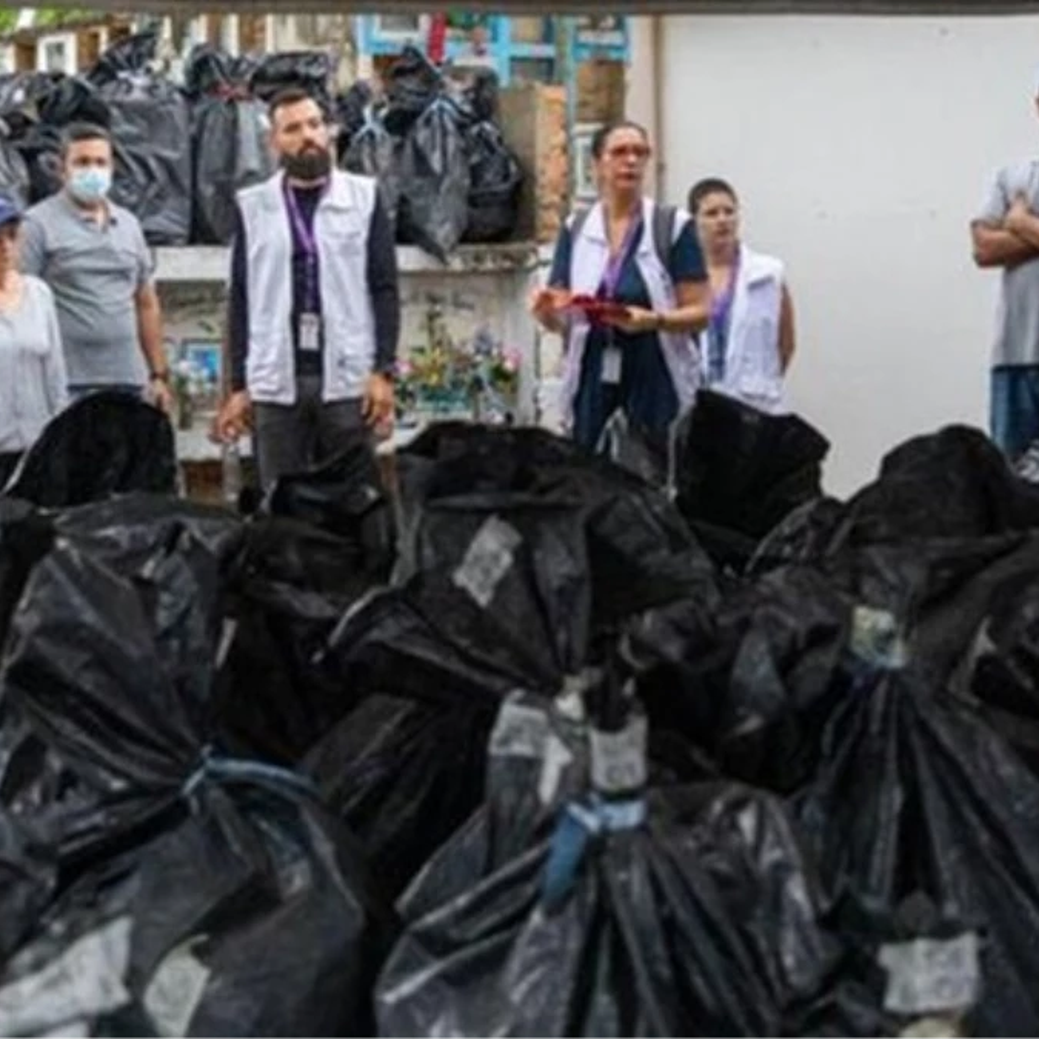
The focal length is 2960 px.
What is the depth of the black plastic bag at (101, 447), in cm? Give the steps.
Endpoints: (6, 487), (177, 466)
Real span ≈ 24.4 cm
Apparent span = √((177 - 6)² + (487 - 466)²) = 172 px
Distance from the camera = focal length · real span / apparent span = 2960 · 24.4 / 172 = 419.9 cm
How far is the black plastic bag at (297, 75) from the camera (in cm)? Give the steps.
Endpoints: (249, 78), (333, 78)
Real span ≈ 34.5 cm
Apparent span = 333 - 249 = 84 px
Distance from the camera = focal length · real span / apparent span = 2960 · 34.5 / 84 = 1215.7 cm
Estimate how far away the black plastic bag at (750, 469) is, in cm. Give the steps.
Endpoints: (731, 397), (731, 569)
Real span ≈ 24.8 cm
Apparent span = 569 - 397 = 172 px
Distance from the camera = focal length · real span / apparent span = 2960 · 24.8 / 172 = 426.8 cm
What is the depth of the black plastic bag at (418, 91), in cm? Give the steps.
Endpoints: (438, 69), (386, 129)
Real span ≈ 33.2 cm
Apparent span = √((438 - 386)² + (129 - 69)²) = 79 px
Distance from the camera = focal length · real span / apparent span = 2960 · 33.2 / 79 = 1243.9 cm
